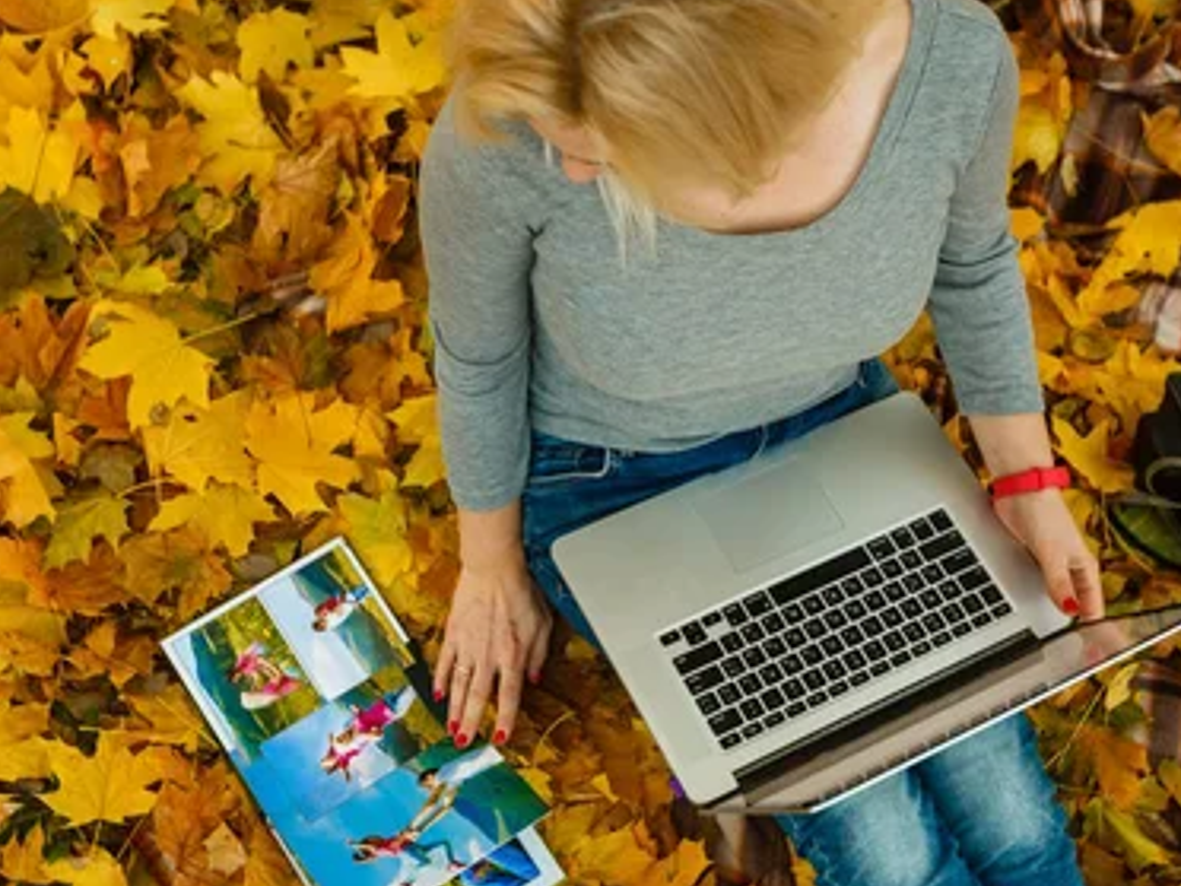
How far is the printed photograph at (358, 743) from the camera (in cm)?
186.8
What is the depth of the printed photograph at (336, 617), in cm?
192.6
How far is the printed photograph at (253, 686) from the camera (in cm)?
188.0
